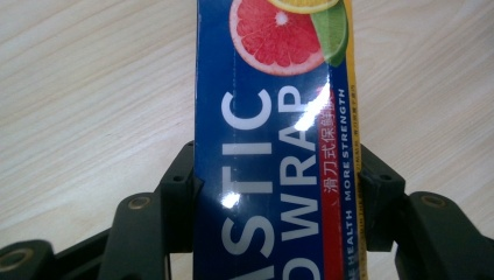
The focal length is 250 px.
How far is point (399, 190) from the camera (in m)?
0.072
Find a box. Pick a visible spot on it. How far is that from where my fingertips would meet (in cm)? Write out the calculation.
Where the fingertips would meet: pixel (268, 156), depth ≈ 11.4 cm
Box: pixel (279, 230), depth ≈ 7.2 cm
Forward = object depth - fingertip depth = 7.2 - 11.4 = -4.2 cm
Right of the fingertips ≈ 0.0 cm
Down from the fingertips ≈ 1.8 cm
Distance = sqrt(forward^2 + right^2 + down^2) = sqrt((-4.2)^2 + 0.0^2 + 1.8^2) = 4.6 cm
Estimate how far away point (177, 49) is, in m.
0.174
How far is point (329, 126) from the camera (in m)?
0.077
